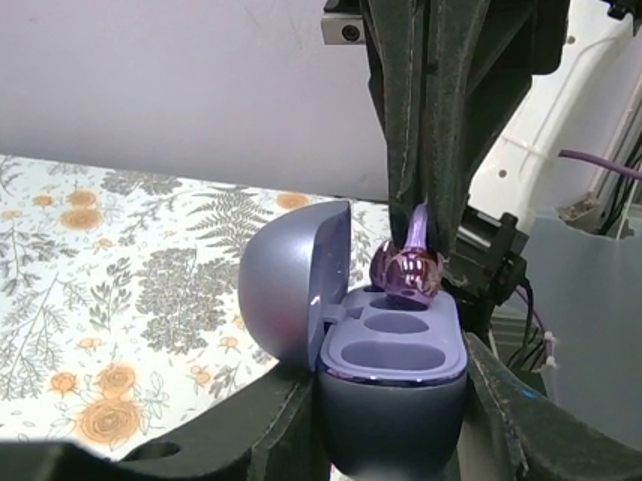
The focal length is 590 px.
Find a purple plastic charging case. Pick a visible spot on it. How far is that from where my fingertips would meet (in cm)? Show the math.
Where the fingertips would meet: pixel (395, 341), depth ≈ 14.9 cm
Purple plastic charging case: pixel (387, 363), depth ≈ 10.5 cm
Ahead = object depth − fingertip depth = 10.5 − 14.9 = -4.4 cm
Right of the fingertips ≈ -0.1 cm
Down from the fingertips ≈ -0.1 cm
Total distance = √(ahead² + right² + down²) = √((-4.4)² + (-0.1)² + (-0.1)²) = 4.4 cm
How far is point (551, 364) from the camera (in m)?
0.593
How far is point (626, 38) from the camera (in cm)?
47.8
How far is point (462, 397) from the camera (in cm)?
10.5
